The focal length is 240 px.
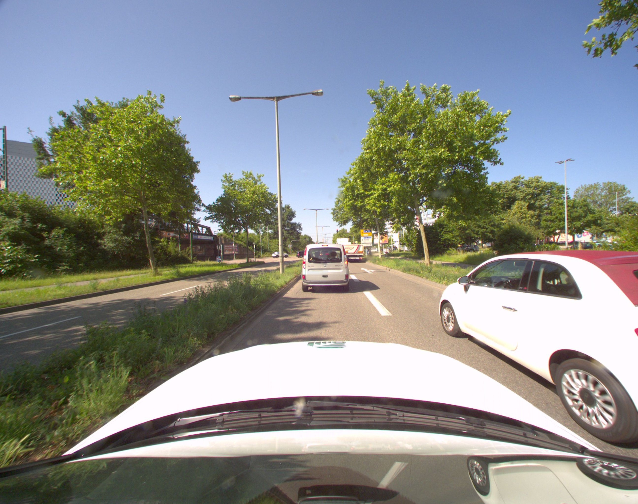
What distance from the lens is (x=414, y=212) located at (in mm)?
18834

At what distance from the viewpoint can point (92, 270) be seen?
22.0 m

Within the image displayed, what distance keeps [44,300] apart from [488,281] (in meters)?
13.0

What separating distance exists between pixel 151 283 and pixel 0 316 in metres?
6.36

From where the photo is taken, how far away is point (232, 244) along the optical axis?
58118mm

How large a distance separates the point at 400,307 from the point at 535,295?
154 inches

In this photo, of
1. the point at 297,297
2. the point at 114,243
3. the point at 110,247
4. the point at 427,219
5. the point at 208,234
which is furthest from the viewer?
the point at 208,234

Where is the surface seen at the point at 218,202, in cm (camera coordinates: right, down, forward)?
(-1297, -582, 2956)

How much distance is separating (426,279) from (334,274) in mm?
5360

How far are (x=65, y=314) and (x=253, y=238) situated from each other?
70.7 meters

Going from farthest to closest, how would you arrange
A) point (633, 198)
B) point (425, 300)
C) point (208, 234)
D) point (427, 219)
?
point (633, 198), point (208, 234), point (427, 219), point (425, 300)

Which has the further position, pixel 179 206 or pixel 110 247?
pixel 110 247

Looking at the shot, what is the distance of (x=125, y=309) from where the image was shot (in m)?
7.00

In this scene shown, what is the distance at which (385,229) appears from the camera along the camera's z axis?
44.0 m

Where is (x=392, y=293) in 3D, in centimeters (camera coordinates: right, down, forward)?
(243, 149, 836)

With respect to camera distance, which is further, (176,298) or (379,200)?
(379,200)

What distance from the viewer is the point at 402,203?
1872 cm

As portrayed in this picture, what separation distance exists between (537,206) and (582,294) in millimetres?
103783

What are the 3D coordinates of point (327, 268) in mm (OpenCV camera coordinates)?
(151, 605, 8198)

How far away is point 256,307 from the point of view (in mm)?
5816

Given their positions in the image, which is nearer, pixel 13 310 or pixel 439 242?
pixel 13 310

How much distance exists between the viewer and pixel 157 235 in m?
28.2

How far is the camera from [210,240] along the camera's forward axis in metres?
61.3
